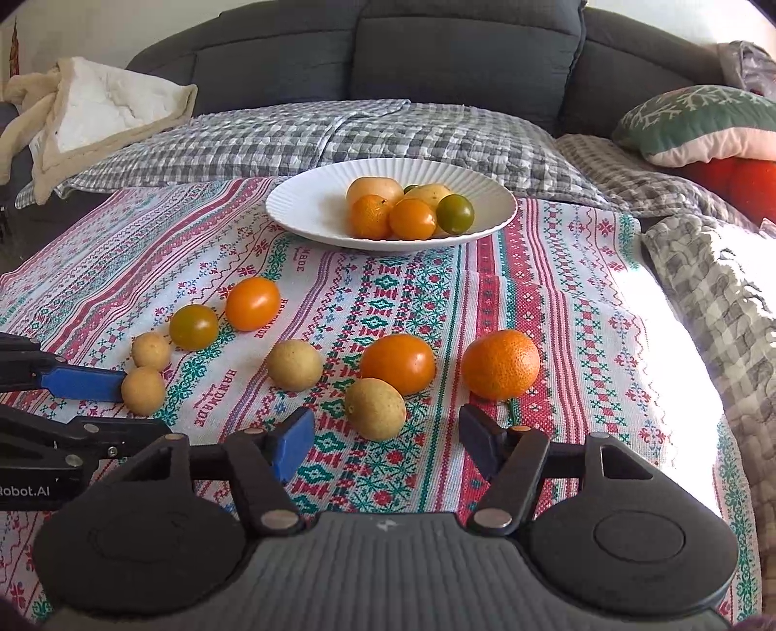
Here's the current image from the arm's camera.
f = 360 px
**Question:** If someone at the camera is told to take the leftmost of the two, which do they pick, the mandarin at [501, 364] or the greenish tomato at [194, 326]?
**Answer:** the greenish tomato

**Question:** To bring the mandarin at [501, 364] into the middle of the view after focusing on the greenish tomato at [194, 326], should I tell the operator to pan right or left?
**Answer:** right

